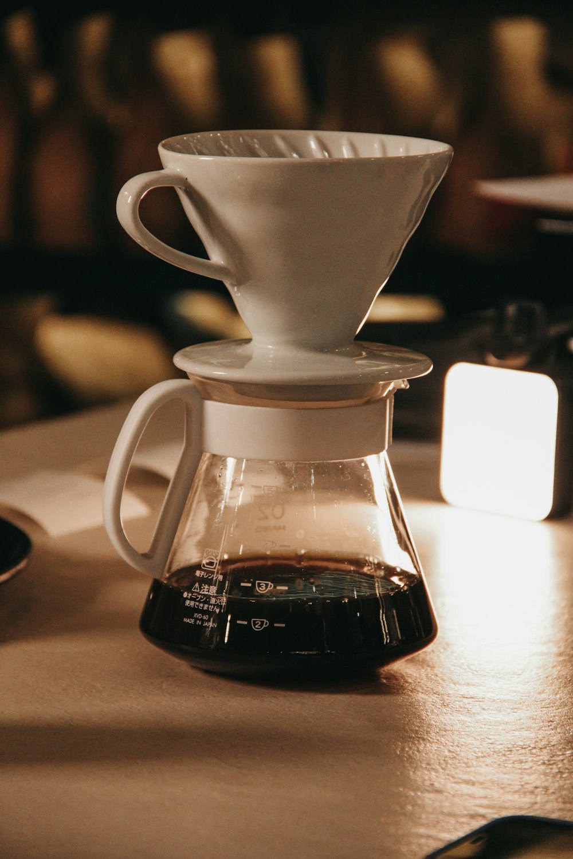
Input: How wide do my fingers need to spread to hold the glass carafe at x=290, y=568?
Output: about 107mm
Input: Please check if the ceramic pour-over dripper at x=293, y=236's width goes beyond 200mm. True or false?
Output: false
Input: Can you estimate how long the dripper rim at x=310, y=133 is?
Output: about 115mm
Input: How far into the scene is the ceramic pour-over dripper at x=293, y=236, counting from the camera?
Output: about 608mm
